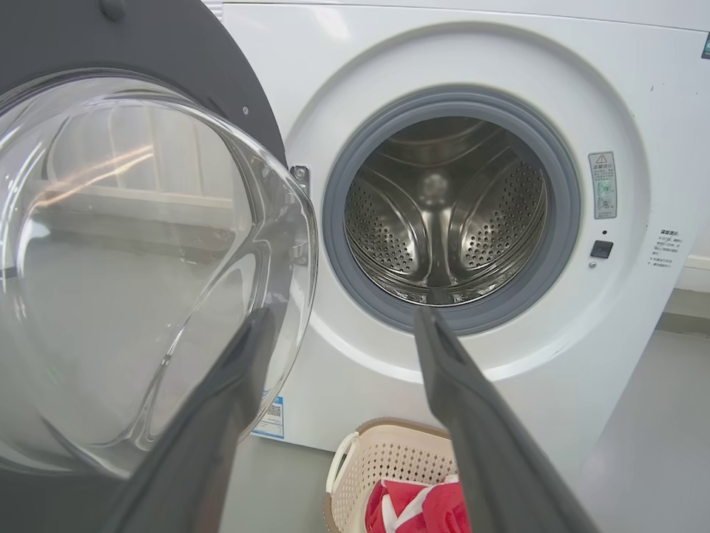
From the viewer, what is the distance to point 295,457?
0.664m

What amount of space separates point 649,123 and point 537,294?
0.772ft

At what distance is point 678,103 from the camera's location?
37.9 centimetres

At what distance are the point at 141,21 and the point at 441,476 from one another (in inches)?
26.11

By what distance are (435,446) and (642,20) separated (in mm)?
601

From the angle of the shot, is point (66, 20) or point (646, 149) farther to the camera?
point (646, 149)

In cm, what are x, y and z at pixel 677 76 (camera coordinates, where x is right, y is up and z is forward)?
(33.8, 19.9, 37.0)

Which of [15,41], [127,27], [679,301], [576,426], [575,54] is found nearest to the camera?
[15,41]

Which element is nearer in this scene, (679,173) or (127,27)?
(127,27)

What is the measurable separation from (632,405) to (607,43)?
2.809ft

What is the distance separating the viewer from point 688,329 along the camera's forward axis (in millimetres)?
1230

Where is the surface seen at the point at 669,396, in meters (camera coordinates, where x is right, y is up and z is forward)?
(0.790, -0.327, 0.914)

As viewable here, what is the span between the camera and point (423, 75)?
416 mm

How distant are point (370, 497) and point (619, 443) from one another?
56.4 cm

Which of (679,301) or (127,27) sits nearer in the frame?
(127,27)

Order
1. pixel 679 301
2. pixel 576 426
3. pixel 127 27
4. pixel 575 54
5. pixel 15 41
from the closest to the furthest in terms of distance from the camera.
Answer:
pixel 15 41
pixel 127 27
pixel 575 54
pixel 576 426
pixel 679 301

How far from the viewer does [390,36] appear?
389 mm

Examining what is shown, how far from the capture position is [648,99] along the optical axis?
1.254ft

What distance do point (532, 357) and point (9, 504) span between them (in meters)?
0.567

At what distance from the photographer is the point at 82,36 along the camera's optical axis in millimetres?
190

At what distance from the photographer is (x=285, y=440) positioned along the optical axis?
25.95 inches

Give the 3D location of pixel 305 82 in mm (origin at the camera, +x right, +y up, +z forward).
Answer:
(-59, 217, 421)

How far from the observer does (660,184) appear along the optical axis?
0.413 metres
